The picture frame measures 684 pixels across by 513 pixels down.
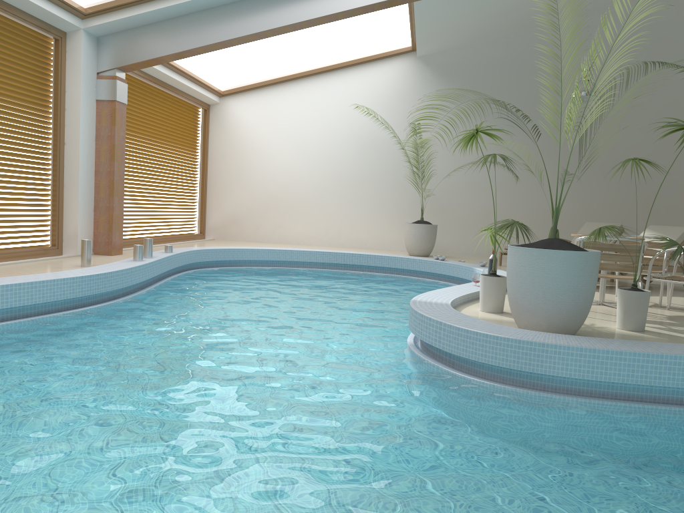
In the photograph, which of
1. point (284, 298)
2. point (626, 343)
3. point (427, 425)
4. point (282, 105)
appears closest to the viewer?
point (427, 425)

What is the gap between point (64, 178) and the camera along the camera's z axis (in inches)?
319

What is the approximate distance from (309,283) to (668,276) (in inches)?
181

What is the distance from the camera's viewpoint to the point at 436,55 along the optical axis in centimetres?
1247

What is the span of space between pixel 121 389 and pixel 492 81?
1090 centimetres

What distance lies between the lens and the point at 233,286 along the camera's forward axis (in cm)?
793

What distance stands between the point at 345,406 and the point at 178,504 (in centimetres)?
133

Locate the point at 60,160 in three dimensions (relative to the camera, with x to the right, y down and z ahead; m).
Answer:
(-3.80, -1.29, 8.00)

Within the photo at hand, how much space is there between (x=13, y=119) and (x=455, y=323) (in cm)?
623

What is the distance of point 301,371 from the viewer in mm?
3990

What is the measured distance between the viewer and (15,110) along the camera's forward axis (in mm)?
7455

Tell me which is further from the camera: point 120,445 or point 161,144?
point 161,144

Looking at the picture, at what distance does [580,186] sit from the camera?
12256 mm

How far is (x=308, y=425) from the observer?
3.02 metres

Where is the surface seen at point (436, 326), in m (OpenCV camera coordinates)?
(0.69, 0.52, 4.36)

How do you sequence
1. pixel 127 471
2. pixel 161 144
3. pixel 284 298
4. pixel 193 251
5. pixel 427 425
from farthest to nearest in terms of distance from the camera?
1. pixel 161 144
2. pixel 193 251
3. pixel 284 298
4. pixel 427 425
5. pixel 127 471

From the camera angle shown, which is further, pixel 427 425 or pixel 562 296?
pixel 562 296

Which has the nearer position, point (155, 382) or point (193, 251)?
point (155, 382)

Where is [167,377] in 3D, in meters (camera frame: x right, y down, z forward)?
(-1.09, 0.75, 3.70)

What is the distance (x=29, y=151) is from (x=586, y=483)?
771 cm

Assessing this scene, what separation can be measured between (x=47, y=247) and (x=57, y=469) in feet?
20.4

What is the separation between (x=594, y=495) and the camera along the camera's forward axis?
2407 millimetres

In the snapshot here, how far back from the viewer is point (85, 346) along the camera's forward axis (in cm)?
434
